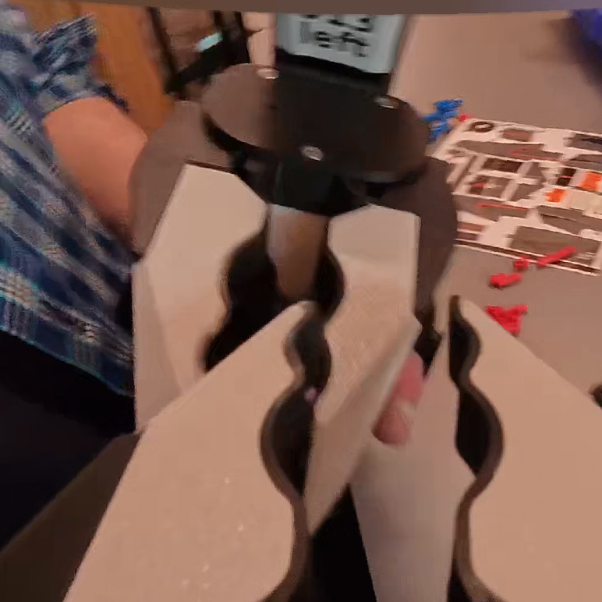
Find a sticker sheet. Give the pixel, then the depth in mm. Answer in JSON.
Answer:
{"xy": [543, 185], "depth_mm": 436}

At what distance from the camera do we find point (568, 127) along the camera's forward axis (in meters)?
0.49

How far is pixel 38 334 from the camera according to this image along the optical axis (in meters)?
0.22

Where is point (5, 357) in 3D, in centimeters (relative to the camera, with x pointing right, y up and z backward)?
(-8.9, -2.0, -20.9)

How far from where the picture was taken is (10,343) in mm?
211

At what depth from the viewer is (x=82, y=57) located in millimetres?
383

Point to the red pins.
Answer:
[511,315]

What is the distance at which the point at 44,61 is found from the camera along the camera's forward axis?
356mm

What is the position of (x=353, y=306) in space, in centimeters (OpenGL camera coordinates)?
(1.5, -0.3, -16.2)

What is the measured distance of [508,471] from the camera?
0.266 feet

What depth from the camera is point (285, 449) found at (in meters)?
0.10

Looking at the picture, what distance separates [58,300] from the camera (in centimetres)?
23.5
